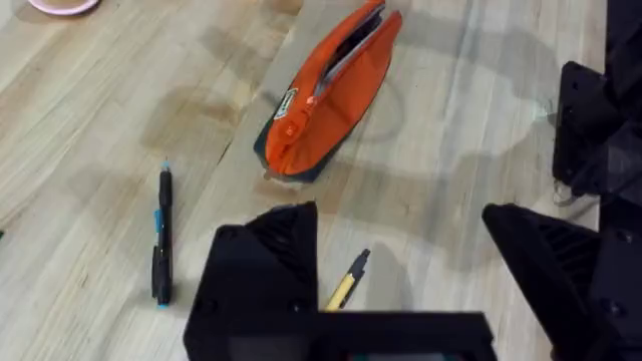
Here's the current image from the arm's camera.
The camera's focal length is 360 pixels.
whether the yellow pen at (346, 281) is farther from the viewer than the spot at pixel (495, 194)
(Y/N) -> N
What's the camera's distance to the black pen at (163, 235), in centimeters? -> I'd estimate 34.5 centimeters.
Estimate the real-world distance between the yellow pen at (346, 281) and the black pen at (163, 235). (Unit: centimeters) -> Close to 18.2 centimeters.
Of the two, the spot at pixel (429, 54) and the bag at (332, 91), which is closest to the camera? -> Pretty sure it's the bag at (332, 91).
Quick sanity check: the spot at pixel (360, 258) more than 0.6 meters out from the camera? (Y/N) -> N
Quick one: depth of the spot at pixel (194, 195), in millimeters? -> About 371 millimeters from the camera.
